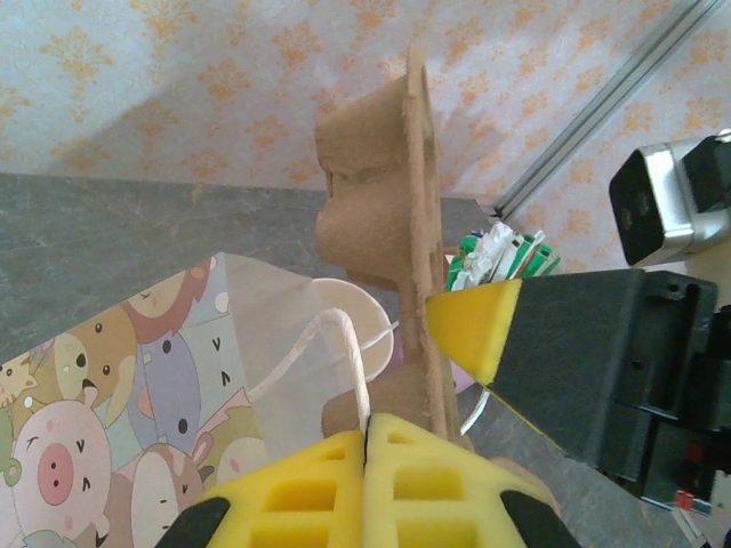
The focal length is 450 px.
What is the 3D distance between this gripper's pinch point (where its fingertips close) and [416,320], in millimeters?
59

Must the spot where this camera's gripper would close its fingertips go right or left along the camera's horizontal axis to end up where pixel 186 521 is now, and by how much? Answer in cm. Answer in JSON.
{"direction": "left", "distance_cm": 2.4}

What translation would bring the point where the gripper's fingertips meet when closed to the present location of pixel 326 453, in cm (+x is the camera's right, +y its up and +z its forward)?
(-0.7, 0.4, -1.6)

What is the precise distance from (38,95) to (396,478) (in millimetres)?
555

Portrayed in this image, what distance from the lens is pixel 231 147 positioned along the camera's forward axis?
0.597 meters

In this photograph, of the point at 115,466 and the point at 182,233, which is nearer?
the point at 115,466

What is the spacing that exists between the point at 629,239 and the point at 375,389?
125 millimetres

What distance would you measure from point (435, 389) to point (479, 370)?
0.050ft

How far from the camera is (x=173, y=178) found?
0.603 m

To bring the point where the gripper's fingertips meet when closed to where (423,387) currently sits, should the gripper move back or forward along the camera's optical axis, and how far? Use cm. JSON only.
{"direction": "forward", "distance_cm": 3.9}

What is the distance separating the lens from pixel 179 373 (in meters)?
0.180

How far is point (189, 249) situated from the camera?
1.816ft

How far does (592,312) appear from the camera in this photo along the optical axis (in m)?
0.131

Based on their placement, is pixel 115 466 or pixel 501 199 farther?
pixel 501 199

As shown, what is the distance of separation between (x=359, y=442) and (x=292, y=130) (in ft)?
1.913

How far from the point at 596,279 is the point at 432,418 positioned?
0.064m

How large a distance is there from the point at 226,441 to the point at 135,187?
505 millimetres

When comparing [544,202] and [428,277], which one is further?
[544,202]

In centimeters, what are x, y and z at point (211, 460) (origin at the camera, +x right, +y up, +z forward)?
(-5.4, -6.8, 16.4)

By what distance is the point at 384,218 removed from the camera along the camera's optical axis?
13.7 centimetres

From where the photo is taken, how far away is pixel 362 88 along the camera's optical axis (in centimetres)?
59.4

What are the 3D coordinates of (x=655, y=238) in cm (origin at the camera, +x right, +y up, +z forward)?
(11.0, 1.4, 16.5)

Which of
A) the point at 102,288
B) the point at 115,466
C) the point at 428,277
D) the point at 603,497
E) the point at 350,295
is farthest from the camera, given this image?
the point at 603,497

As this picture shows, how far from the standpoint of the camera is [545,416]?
0.419 feet

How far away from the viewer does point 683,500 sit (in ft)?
0.415

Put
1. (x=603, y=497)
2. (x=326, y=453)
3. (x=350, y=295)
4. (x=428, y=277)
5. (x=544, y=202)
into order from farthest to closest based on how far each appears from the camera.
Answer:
(x=544, y=202) → (x=603, y=497) → (x=350, y=295) → (x=428, y=277) → (x=326, y=453)

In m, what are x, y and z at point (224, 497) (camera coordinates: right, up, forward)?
(-0.019, -0.031, 0.063)
